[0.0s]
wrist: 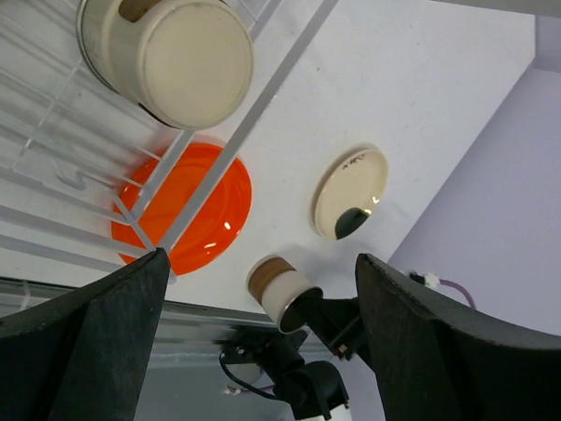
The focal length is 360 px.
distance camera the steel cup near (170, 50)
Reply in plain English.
The distance between the camera and the steel cup near (170, 50) comes out to 6.5 inches.
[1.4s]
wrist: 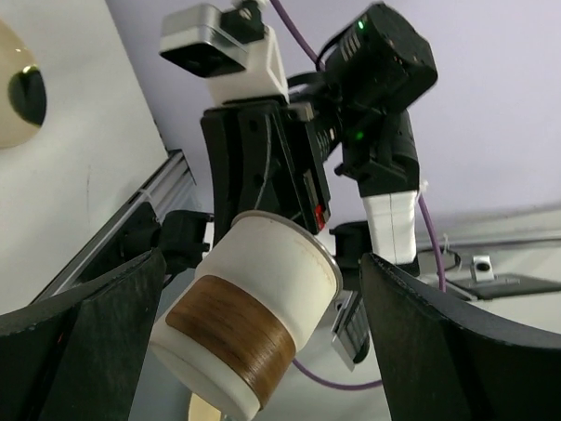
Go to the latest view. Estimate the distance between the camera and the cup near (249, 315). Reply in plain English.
From where the picture was taken, the cup near (249, 315) is about 6.3 inches away.
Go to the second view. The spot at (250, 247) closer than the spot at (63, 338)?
No.
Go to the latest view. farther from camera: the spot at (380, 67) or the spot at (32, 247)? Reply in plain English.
Out of the spot at (380, 67) and the spot at (32, 247), the one further from the camera is the spot at (32, 247).
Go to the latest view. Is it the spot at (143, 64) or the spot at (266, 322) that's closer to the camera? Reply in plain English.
Of the spot at (143, 64) and the spot at (266, 322), the lower depth value goes to the spot at (266, 322).
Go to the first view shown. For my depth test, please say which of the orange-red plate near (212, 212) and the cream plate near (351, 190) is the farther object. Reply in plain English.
Of the orange-red plate near (212, 212) and the cream plate near (351, 190), the more distant from the viewpoint is the cream plate.
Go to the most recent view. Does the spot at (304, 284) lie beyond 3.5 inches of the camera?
Yes.
